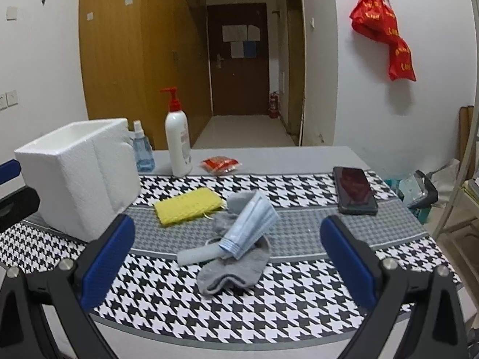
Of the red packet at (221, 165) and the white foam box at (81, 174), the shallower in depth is the white foam box.
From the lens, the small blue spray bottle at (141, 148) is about 52 cm away.
